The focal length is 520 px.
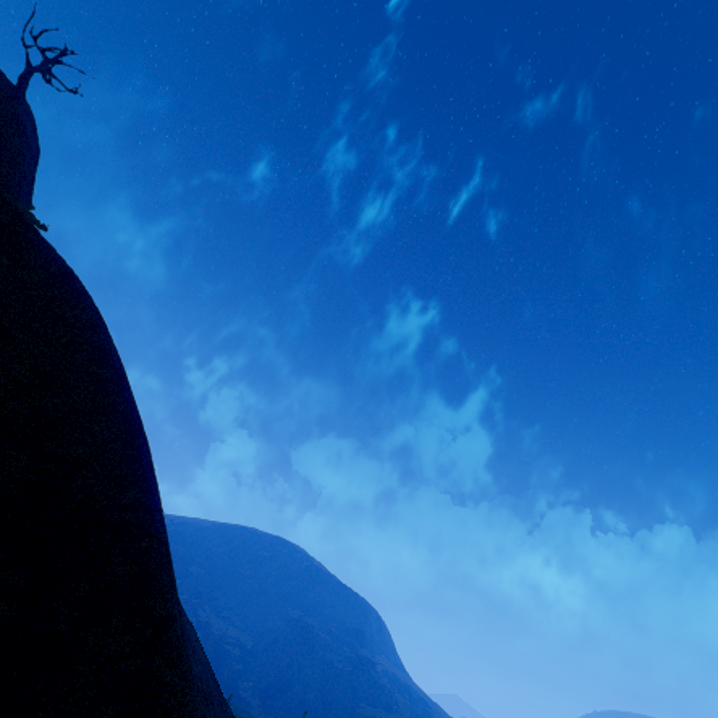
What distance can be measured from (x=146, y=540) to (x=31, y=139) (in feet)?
63.4

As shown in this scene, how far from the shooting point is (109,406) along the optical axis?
12.1 meters

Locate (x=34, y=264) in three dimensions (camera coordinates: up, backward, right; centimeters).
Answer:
(200, -1265, -742)

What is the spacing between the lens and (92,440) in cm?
1122

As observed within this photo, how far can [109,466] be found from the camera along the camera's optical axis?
11114 millimetres

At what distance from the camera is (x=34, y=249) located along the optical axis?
42.8 feet

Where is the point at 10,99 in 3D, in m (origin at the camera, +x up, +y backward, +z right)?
(9.29, -21.17, -12.82)

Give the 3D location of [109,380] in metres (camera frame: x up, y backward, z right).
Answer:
(-0.67, -12.46, -5.82)

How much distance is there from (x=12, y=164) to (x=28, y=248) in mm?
9148

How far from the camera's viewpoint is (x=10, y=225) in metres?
13.0

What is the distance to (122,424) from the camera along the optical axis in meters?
12.1

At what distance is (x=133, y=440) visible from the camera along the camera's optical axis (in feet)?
39.6

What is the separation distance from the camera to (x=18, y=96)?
2281cm

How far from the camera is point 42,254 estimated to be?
1309 cm

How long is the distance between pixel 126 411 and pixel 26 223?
17.6 ft

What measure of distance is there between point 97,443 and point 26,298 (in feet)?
11.6
